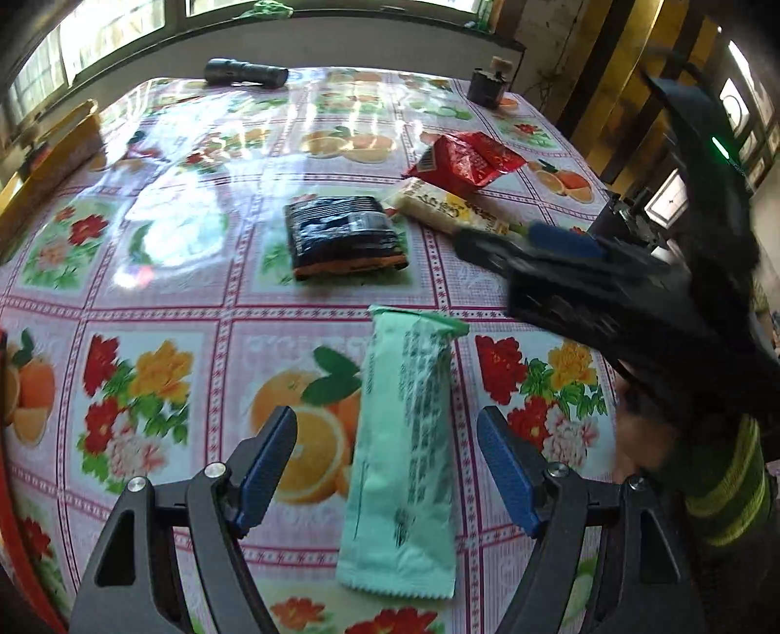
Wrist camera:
[request] With one ping from a sonar on the camera, would it pick up the echo off the long mint-green snack packet @ (405, 449) after the one off the red packet @ (466, 161)?
[reply] no
[request] If the photo is rotated 90 degrees clockwise, which ends up farther left: the long mint-green snack packet @ (405, 449) or the pale yellow packet @ (451, 208)?
[reply] the long mint-green snack packet
[request] After a quarter turn clockwise, is the black packet @ (344, 237) below or above the red packet @ (466, 161)?
[reply] above
